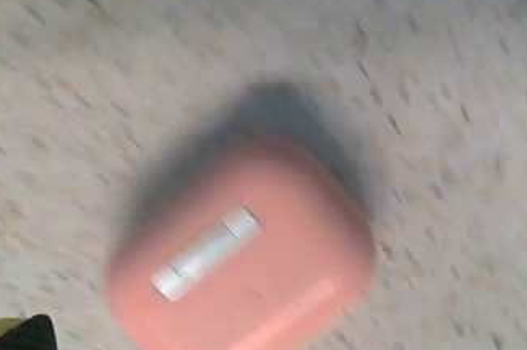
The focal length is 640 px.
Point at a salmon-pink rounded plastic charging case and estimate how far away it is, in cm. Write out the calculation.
Location: (261, 253)
Edge pixels: (179, 197), (306, 339)
Size in pixels = √((306 − 179)² + (339 − 197)²) = 191 px
True size ≈ 4.3 cm
Distance = focal length × true size / size in pixels = 640 × 4.3 / 191 = 14.4 cm
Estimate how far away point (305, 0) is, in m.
0.15
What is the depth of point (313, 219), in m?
0.14
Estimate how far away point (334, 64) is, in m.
0.15
